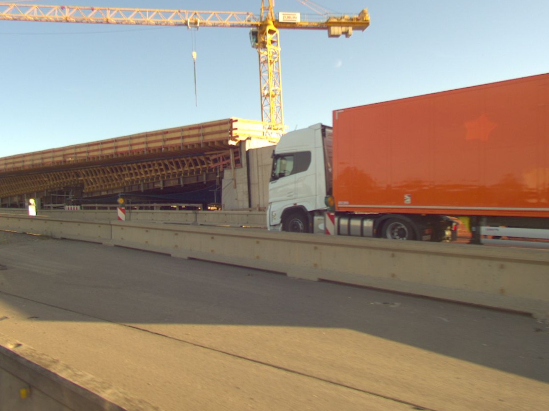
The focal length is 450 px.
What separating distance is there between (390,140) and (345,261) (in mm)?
6103

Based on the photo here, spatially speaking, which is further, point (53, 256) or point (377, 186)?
point (377, 186)

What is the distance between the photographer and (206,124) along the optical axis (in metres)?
27.5

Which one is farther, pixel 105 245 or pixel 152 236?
pixel 105 245

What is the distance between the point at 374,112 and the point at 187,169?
819 inches

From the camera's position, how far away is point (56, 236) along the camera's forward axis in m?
16.4

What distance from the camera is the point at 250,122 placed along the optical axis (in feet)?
89.8

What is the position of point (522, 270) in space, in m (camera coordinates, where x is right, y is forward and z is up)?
(3.03, 5.84, -0.77)

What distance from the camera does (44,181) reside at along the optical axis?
42749 mm

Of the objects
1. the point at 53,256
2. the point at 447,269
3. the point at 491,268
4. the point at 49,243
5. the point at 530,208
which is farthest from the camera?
the point at 49,243

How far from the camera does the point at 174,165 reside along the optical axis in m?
31.8

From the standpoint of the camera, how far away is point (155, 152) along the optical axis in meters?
30.4

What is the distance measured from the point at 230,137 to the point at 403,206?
1561 cm

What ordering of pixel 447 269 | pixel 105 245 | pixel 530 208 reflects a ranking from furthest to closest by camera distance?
pixel 105 245 > pixel 530 208 > pixel 447 269

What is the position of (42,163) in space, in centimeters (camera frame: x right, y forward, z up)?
(-2101, 3857, 369)

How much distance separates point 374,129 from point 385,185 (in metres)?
2.81

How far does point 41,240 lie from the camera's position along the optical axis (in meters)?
16.0

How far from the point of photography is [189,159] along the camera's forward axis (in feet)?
102

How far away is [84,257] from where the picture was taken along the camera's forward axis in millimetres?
11169

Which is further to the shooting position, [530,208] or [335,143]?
[335,143]

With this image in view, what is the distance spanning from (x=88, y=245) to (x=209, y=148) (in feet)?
48.4

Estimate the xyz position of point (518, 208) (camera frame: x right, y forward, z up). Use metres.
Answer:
(5.47, 10.65, -0.05)

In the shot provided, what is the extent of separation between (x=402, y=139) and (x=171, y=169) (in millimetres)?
26101
